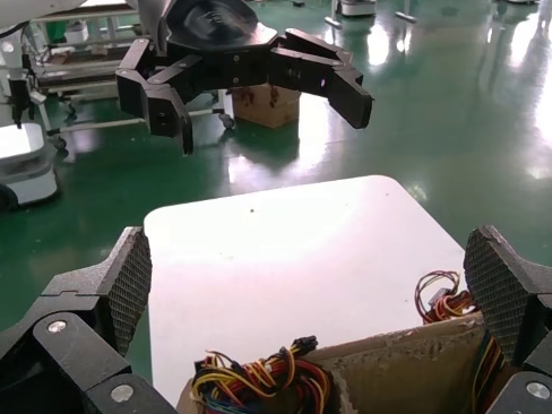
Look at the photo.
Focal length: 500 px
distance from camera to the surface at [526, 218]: 2255 mm
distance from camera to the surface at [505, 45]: 4527 mm
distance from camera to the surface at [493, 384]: 420 mm
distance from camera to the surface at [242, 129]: 3284 mm
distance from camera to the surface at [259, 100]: 3256 mm
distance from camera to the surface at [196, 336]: 772 mm
